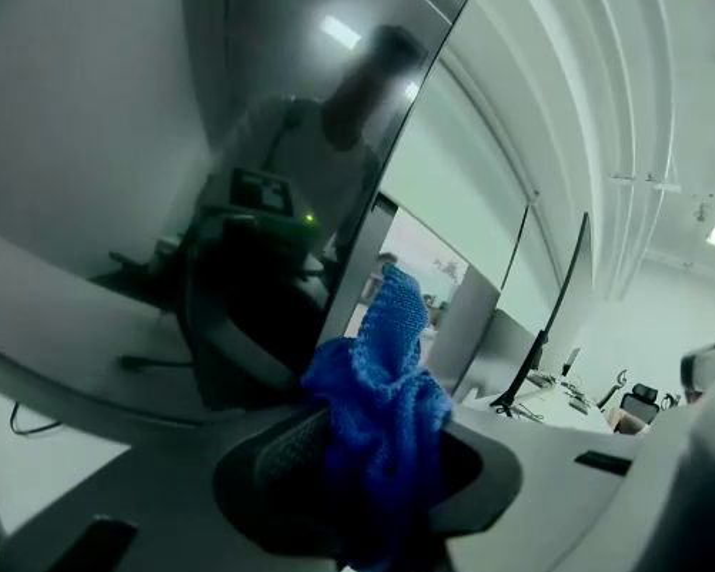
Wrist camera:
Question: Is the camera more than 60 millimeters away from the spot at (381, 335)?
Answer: yes

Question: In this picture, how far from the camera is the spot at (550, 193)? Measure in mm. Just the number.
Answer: 877

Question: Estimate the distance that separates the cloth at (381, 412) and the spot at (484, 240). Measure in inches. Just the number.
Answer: 36.9

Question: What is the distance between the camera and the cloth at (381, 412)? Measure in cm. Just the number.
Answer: 8.5

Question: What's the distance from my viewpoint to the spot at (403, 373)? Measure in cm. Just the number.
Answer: 9.4

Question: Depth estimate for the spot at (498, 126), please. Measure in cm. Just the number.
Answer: 66.7

